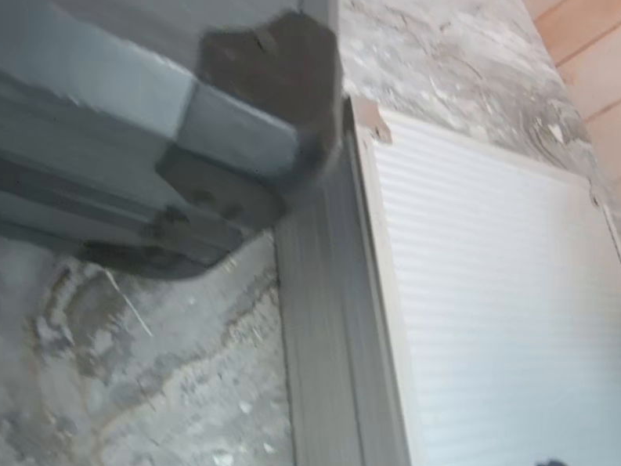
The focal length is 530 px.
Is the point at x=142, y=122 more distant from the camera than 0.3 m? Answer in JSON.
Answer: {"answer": false}
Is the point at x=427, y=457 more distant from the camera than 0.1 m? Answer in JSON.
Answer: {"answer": true}
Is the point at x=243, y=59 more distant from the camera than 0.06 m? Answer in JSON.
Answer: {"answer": true}
